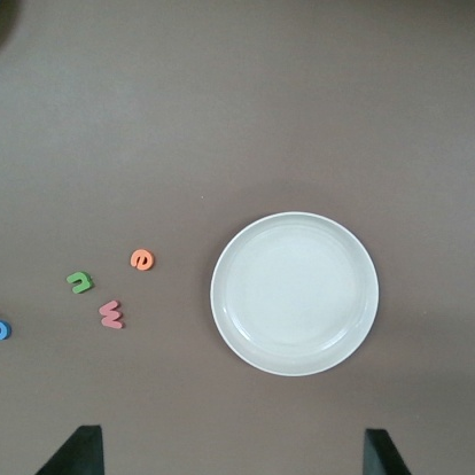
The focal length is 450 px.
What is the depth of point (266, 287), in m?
0.543
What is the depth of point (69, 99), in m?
0.516
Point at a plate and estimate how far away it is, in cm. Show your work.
Position in the image: (295, 283)
Edges: (211, 294), (378, 294)
Span in pixels = 378 - 211 = 167 px
Actual span ≈ 19.7 cm
Depth = focal length · actual span / span in pixels = 450 · 19.7 / 167 = 53.1 cm
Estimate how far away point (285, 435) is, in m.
0.582
